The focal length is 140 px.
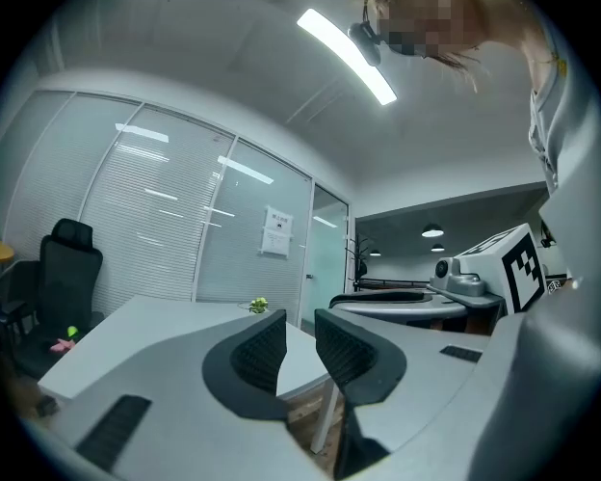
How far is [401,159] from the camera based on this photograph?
6.491ft

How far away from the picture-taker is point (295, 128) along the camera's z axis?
1772 mm

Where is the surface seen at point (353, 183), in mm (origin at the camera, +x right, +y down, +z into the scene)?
(1039, -1106, 2626)

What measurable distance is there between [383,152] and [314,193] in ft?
5.58

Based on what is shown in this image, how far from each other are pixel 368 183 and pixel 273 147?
1.80m

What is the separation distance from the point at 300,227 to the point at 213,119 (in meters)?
1.52

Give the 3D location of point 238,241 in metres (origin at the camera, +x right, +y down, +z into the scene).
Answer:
(-0.547, 0.009, 1.221)

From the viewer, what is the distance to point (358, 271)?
2.04 meters

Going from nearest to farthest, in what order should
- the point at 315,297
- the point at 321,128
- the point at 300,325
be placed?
the point at 300,325 < the point at 315,297 < the point at 321,128

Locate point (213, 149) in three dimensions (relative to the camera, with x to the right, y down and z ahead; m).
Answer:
(-0.807, -0.842, 1.099)

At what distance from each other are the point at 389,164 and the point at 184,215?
296.5cm

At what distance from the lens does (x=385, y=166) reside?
219.4cm

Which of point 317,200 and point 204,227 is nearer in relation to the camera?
point 204,227

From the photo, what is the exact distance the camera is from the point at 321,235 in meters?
1.97

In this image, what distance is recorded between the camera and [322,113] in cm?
189.6

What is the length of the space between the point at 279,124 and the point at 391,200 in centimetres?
197.4

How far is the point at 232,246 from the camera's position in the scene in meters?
1.19

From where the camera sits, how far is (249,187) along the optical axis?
132.4 centimetres

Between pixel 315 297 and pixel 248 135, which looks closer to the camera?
pixel 248 135

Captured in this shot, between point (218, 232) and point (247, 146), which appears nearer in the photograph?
point (218, 232)

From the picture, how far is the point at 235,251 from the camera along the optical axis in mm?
1196

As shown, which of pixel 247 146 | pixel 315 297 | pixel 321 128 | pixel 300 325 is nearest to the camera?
pixel 247 146

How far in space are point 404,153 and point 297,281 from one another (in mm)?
2658
